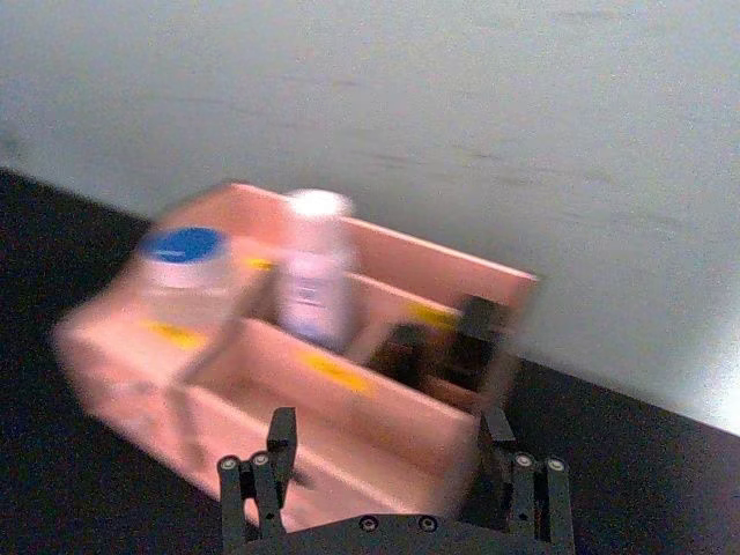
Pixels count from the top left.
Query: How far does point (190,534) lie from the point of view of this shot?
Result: 292 millimetres.
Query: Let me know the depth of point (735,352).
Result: 365 millimetres.
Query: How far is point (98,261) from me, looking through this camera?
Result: 541 millimetres.
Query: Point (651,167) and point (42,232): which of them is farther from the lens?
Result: Point (42,232).
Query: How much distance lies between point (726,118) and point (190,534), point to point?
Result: 440 millimetres.
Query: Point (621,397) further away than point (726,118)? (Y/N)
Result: Y.
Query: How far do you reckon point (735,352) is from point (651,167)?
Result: 173 millimetres.
